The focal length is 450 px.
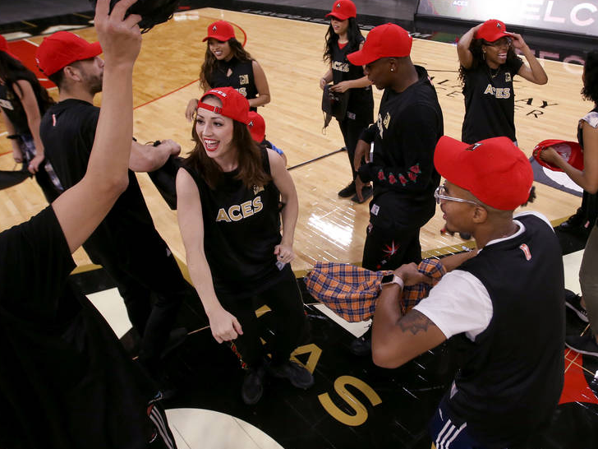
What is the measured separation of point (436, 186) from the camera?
2823mm

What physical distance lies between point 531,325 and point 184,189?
1.46 m

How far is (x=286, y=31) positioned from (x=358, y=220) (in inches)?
333

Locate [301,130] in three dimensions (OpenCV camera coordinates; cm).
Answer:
(2, -130, 627)

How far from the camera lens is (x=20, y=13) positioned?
15.4 m

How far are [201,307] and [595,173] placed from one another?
8.71 feet

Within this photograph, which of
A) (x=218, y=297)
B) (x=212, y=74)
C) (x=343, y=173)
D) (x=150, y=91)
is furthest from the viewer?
(x=150, y=91)

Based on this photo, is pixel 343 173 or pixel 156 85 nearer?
pixel 343 173

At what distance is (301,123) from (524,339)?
538 centimetres

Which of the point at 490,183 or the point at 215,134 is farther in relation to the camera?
the point at 215,134

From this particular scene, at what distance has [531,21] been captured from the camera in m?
9.33

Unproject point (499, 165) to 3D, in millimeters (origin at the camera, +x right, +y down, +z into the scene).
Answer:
(608, -179, 1404)

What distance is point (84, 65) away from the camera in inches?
90.9

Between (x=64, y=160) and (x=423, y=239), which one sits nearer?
(x=64, y=160)

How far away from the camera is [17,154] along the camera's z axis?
13.0 ft

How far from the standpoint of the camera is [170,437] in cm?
184

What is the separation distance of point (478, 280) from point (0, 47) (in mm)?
3925

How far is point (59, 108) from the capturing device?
89.6 inches

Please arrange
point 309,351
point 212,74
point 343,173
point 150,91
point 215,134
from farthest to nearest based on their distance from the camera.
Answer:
point 150,91, point 343,173, point 212,74, point 309,351, point 215,134

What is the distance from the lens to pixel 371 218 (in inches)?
110

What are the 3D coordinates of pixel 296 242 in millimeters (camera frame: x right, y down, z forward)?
(-30, 162, 4129)

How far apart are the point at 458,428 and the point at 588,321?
1923 millimetres

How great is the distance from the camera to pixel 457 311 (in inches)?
53.7
